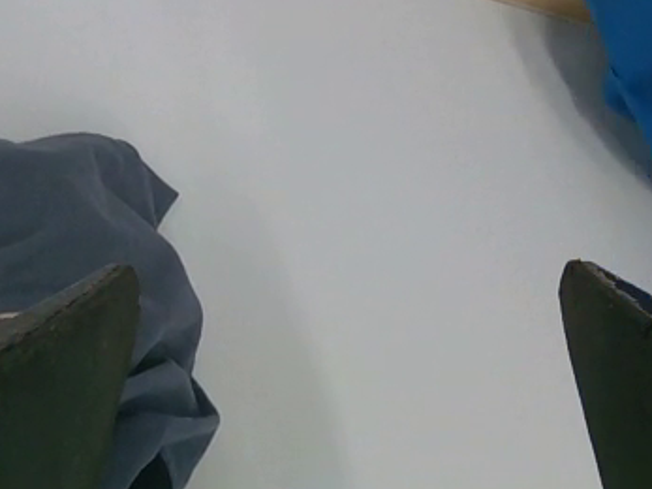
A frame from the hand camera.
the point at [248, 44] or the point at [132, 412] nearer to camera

the point at [132, 412]

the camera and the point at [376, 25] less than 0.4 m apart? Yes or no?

no

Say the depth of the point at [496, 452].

0.397 m

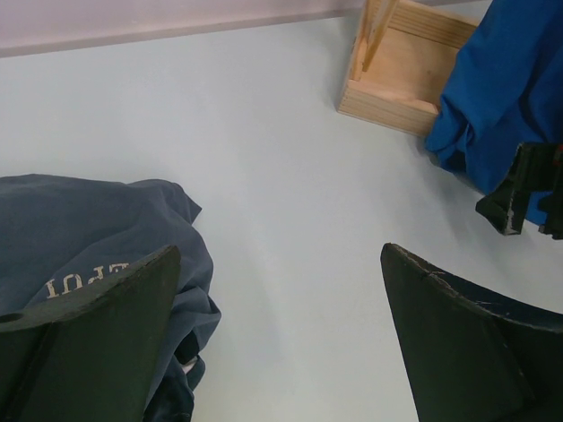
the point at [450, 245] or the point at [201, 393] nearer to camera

the point at [201, 393]

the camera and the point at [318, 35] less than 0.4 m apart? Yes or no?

no

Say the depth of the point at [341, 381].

0.367 m

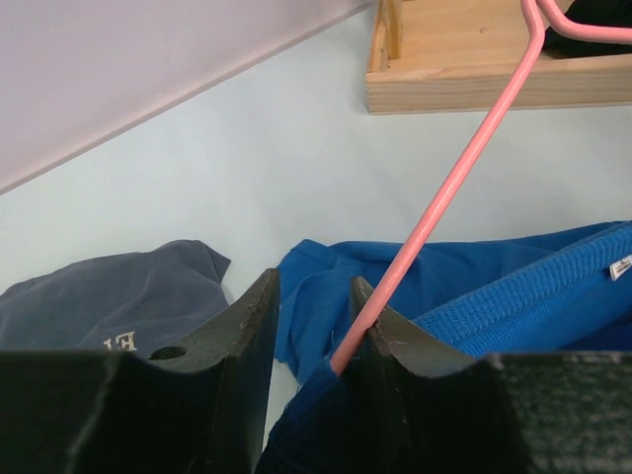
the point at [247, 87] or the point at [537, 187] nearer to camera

the point at [537, 187]

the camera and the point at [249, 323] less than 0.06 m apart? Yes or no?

no

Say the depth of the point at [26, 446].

0.029 m

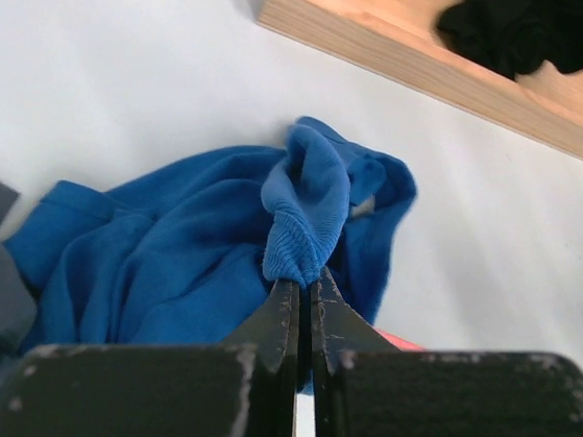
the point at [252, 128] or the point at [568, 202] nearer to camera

the point at [252, 128]

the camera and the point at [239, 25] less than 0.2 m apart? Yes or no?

no

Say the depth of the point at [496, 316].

0.417 m

